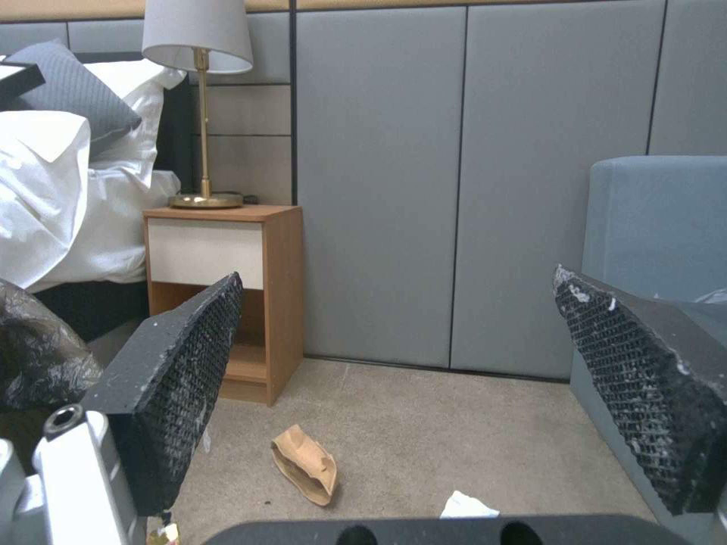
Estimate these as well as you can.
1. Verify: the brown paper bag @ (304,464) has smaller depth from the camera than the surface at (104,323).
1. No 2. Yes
2. Yes
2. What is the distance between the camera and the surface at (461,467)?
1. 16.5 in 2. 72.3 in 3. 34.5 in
3. 34.5 in
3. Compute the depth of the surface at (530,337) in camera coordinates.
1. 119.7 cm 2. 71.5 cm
1. 119.7 cm
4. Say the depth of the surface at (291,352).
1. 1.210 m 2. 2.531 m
1. 1.210 m
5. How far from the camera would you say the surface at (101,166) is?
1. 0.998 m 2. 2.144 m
1. 0.998 m
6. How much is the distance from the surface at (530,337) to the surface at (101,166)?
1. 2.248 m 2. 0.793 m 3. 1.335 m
3. 1.335 m
